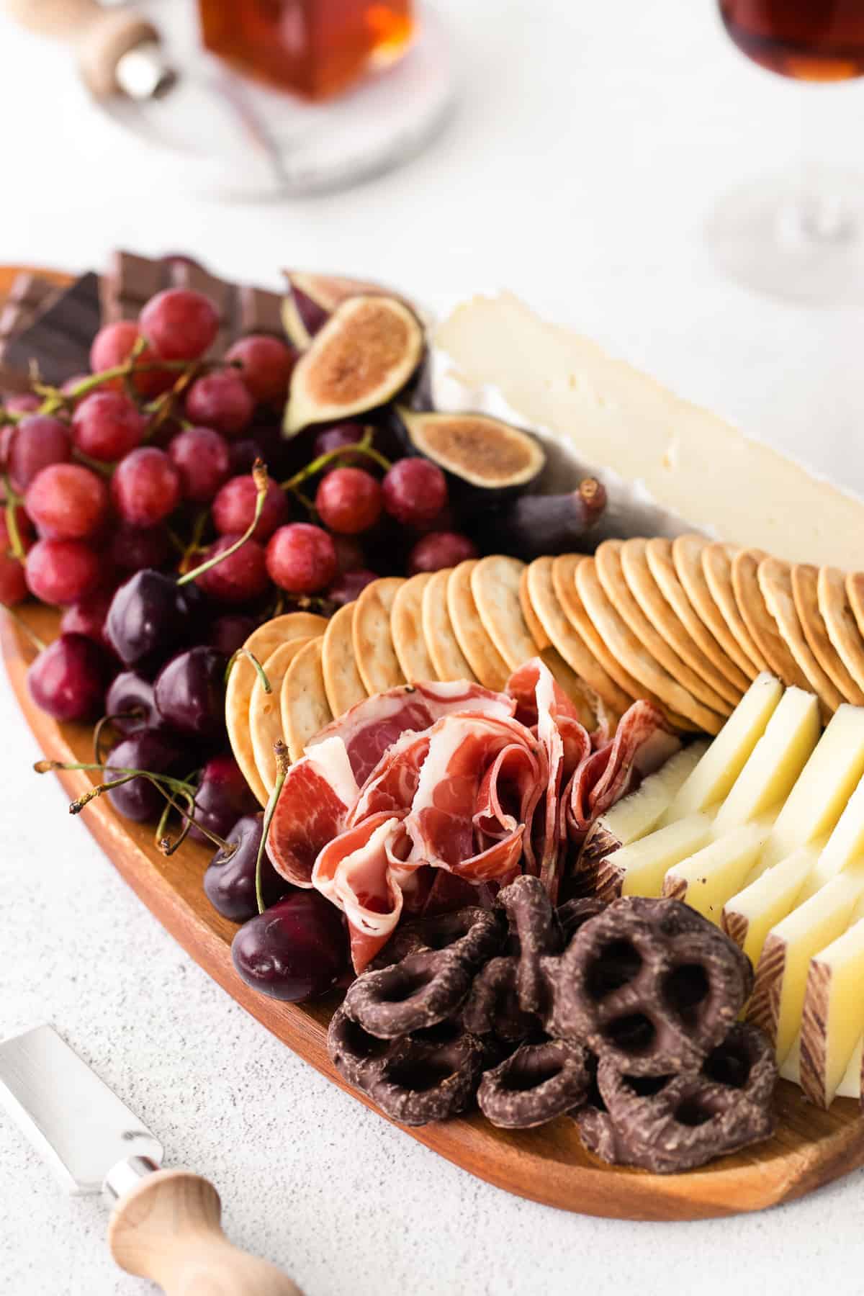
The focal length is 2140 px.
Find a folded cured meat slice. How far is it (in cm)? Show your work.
Pixel: (405, 717)
Edges: (314, 740), (502, 693)
Apparent span = sqrt((502 - 314)^2 + (740 - 693)^2) = 194 px
Physical span ≈ 4.5 cm
Distance from the camera = focal length * physical span / apparent span = 2140 * 4.5 / 194 = 49.6 cm
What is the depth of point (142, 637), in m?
0.531
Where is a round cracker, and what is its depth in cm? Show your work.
Pixel: (246, 685)
Edges: (236, 759), (288, 612)
Apparent span = sqrt((288 - 236)^2 + (759 - 612)^2) = 156 px
Physical span ≈ 3.8 cm
Distance from the camera = focal length * physical span / apparent span = 2140 * 3.8 / 156 = 52.1 cm
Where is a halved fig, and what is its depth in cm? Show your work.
Pixel: (474, 450)
Edges: (397, 415), (541, 472)
Apparent span = sqrt((541 - 397)^2 + (472 - 415)^2) = 155 px
Physical span ≈ 4.2 cm
Distance from the camera = focal length * physical span / apparent span = 2140 * 4.2 / 155 = 58.0 cm
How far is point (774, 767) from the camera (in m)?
0.488
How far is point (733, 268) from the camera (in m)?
0.719
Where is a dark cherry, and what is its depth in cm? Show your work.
Pixel: (293, 947)
Edges: (240, 973), (342, 923)
Apparent span = sqrt((342 - 240)^2 + (973 - 923)^2) = 114 px
Physical span ≈ 2.6 cm
Distance from the camera = focal length * physical span / apparent span = 2140 * 2.6 / 114 = 48.8 cm
